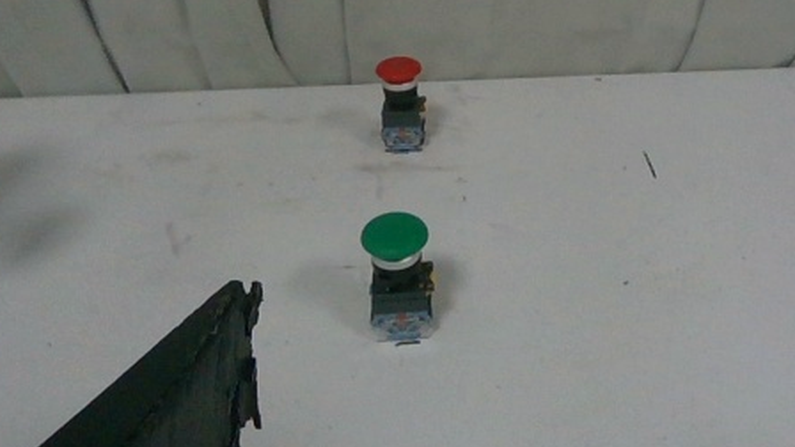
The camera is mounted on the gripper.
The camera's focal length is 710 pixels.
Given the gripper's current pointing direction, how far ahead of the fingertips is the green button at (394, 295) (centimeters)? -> 22.9 centimeters
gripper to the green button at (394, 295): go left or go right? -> Left
